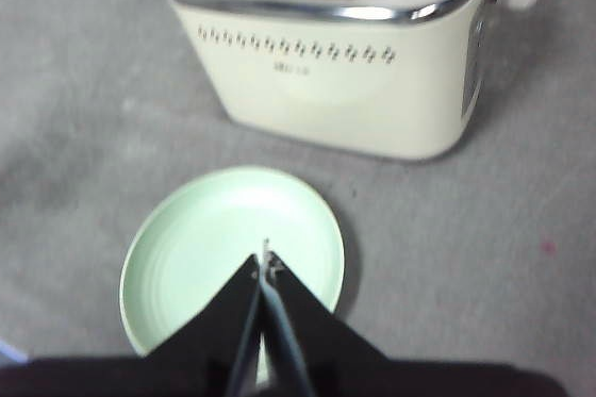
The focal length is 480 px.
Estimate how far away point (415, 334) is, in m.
0.36
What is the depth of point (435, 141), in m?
0.41
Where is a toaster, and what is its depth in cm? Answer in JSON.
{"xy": [367, 68], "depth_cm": 35.1}
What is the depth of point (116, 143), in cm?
56.8
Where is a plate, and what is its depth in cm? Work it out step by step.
Location: (216, 221)
Endpoints: (122, 277), (337, 226)
Apparent span = sqrt((337 - 122)**2 + (277 - 226)**2) = 221 px
Actual span ~ 19.8 cm
Distance = focal length * actual span / apparent span = 480 * 19.8 / 221 = 43.0 cm
